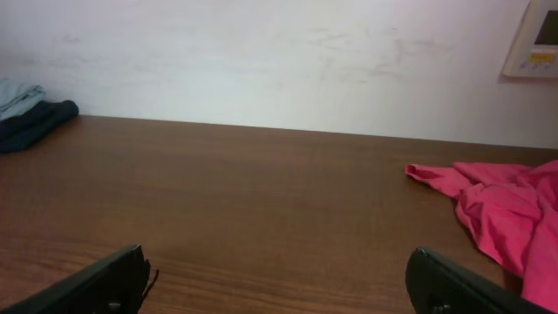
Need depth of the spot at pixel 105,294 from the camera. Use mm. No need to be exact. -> 73 millimetres
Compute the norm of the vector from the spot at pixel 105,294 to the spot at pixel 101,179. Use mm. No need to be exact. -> 436 millimetres
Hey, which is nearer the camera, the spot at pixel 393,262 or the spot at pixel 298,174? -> The spot at pixel 393,262
